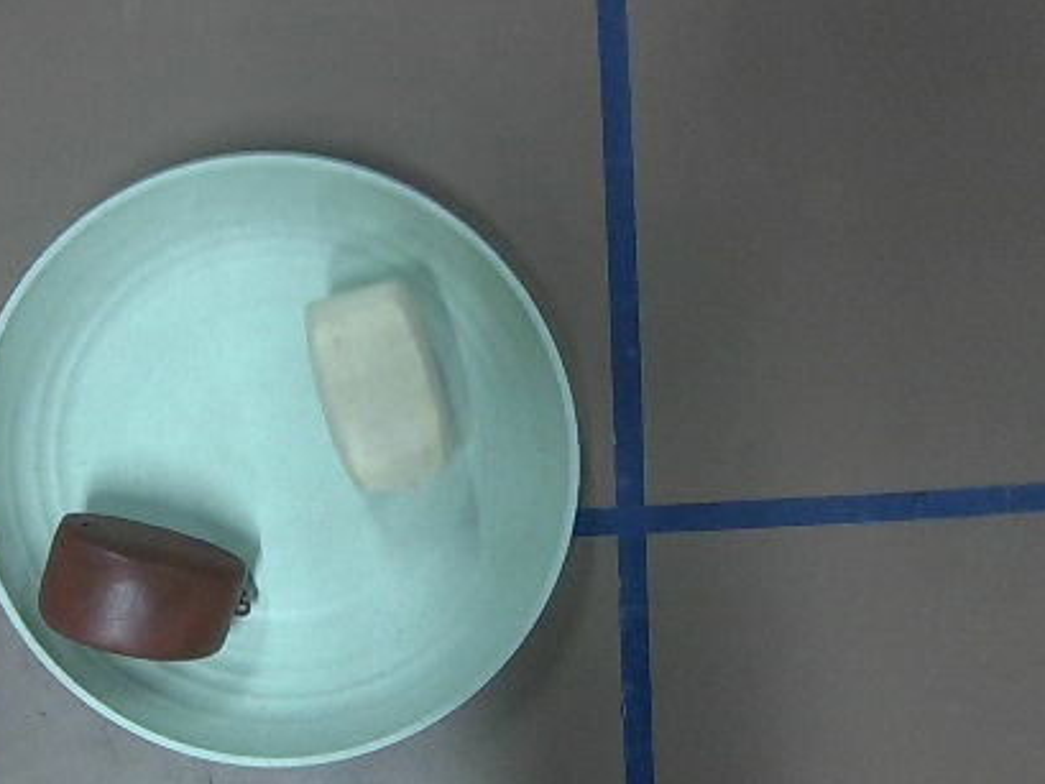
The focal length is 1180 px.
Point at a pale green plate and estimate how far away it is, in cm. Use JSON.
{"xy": [144, 379], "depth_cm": 40.5}
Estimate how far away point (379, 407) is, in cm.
36.1
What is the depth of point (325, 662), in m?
0.411
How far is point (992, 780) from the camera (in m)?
0.421
